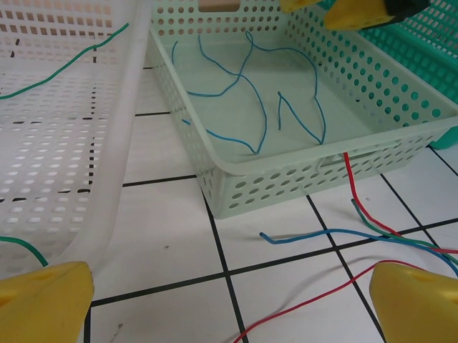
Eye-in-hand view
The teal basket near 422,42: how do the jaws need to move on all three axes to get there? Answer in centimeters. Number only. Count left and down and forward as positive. [-20.9, -6.4, 26.9]
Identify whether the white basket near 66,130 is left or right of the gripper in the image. left
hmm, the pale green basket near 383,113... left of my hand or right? right
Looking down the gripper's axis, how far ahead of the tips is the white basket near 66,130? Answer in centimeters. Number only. 21.0
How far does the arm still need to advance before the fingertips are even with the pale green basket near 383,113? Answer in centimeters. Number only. 26.6
